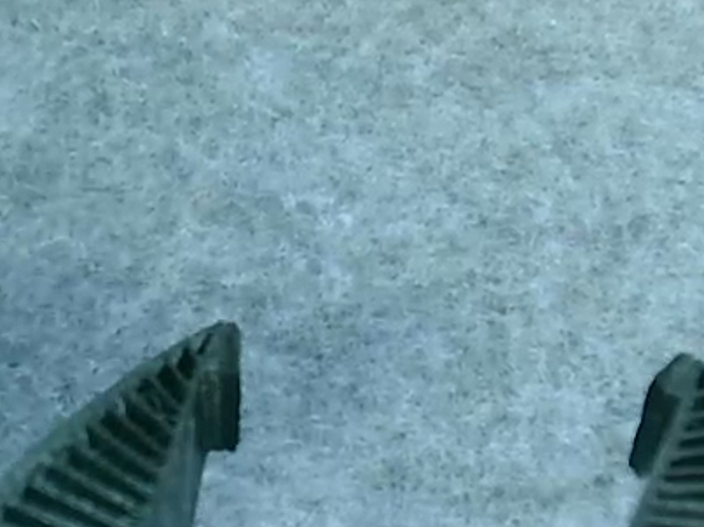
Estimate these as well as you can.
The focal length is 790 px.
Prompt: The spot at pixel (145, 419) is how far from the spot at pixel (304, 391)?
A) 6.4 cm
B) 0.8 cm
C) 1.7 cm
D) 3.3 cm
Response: A) 6.4 cm

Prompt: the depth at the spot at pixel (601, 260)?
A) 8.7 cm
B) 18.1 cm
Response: B) 18.1 cm

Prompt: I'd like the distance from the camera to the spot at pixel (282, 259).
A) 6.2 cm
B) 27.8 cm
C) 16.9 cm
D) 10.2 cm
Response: C) 16.9 cm

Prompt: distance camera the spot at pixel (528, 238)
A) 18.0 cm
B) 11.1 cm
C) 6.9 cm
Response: A) 18.0 cm

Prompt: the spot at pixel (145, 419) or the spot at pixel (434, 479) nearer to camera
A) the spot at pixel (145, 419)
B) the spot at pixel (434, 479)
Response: A) the spot at pixel (145, 419)

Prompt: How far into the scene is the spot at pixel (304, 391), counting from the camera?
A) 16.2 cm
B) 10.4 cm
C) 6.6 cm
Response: A) 16.2 cm

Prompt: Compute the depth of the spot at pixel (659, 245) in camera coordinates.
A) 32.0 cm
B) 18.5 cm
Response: B) 18.5 cm

